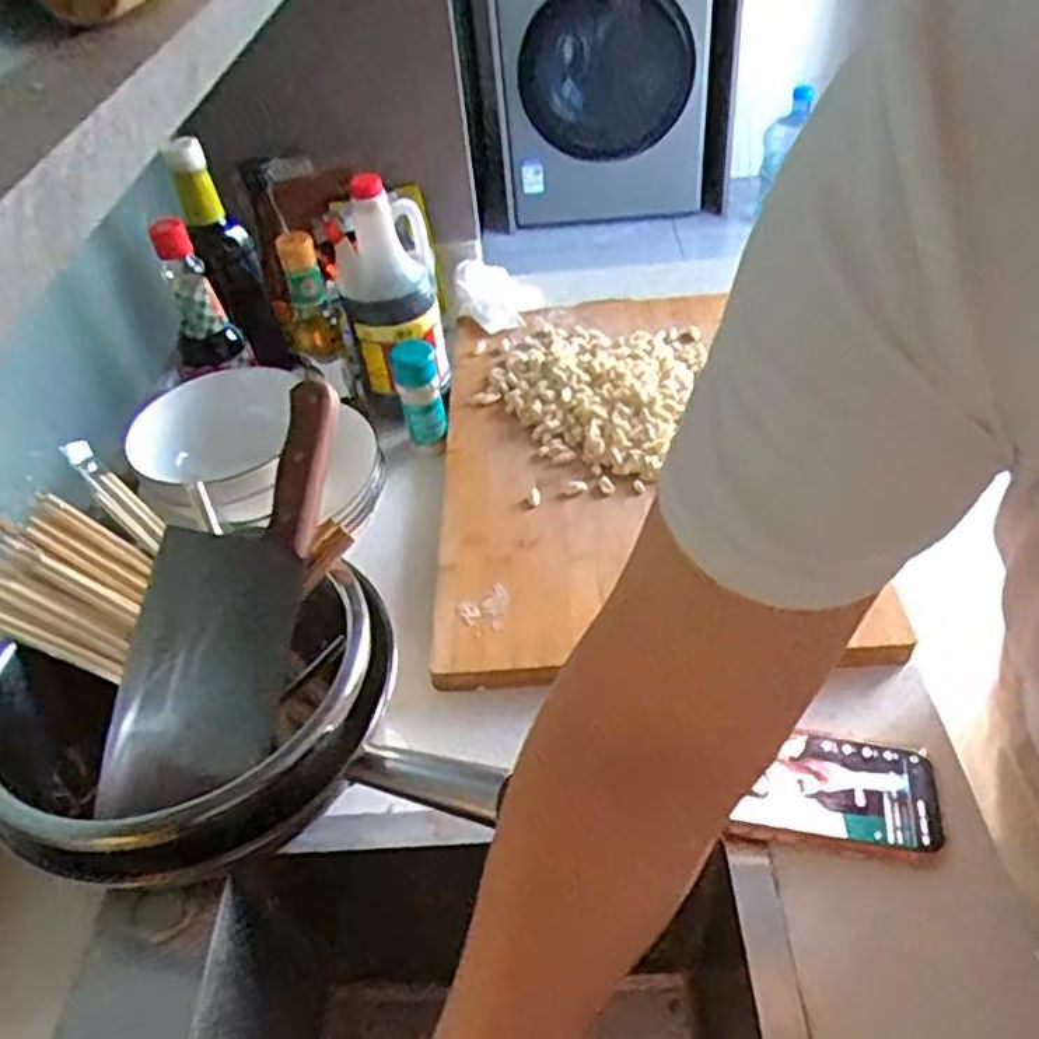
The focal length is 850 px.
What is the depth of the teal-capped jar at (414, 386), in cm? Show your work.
Endpoints: (409, 339), (431, 447)
Real size ~ 10.1 cm
Apparent size = sqrt((431 - 409)**2 + (447 - 339)**2) = 110 px
Depth = focal length * real size / apparent size = 850 * 10.1 / 110 = 78.0 cm
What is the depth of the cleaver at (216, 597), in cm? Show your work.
Endpoints: (293, 388), (207, 793)
Real size ~ 27.1 cm
Apparent size = sqrt((293 - 207)**2 + (793 - 388)**2) = 414 px
Depth = focal length * real size / apparent size = 850 * 27.1 / 414 = 55.6 cm
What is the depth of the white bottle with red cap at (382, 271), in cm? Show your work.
Endpoints: (354, 175), (395, 395)
Real size ~ 20.5 cm
Apparent size = sqrt((395 - 354)**2 + (395 - 175)**2) = 224 px
Depth = focal length * real size / apparent size = 850 * 20.5 / 224 = 77.8 cm
